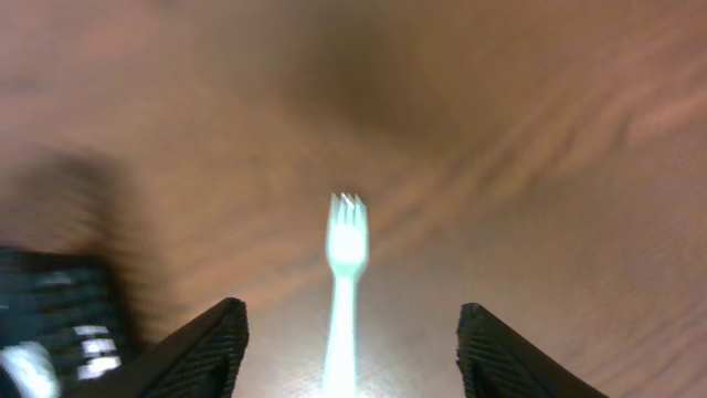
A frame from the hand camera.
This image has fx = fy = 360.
Query: Is the pointing axis of your fingers within 32 mm of the white plastic fork? Return a boolean.
Result: false
Query: Is the white plastic fork beyond where the jaws end up after a 96 mm advance along their pointing direction? Return a boolean.
Result: true
